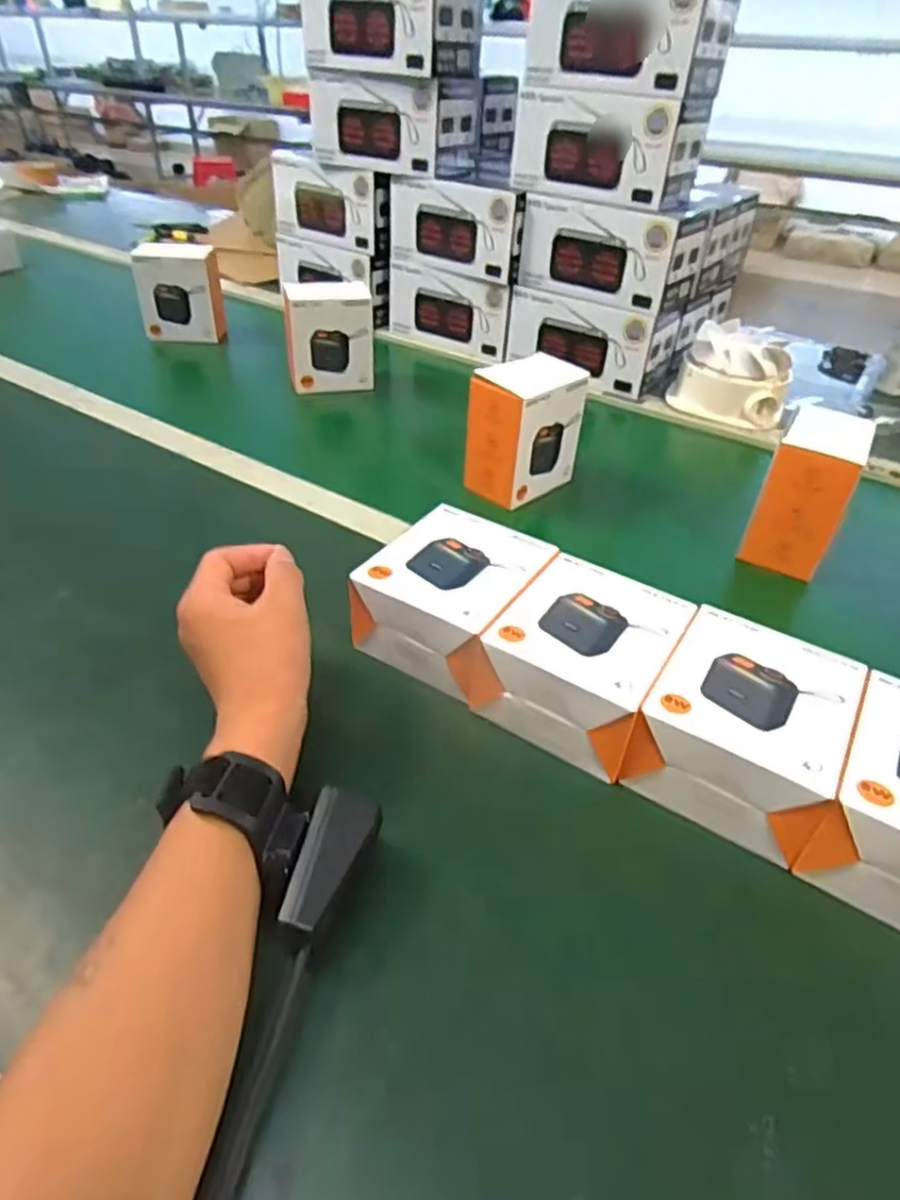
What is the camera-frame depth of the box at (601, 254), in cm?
83.4
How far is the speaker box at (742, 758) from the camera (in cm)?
39.9
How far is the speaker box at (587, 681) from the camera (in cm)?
43.7
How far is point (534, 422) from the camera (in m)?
0.630
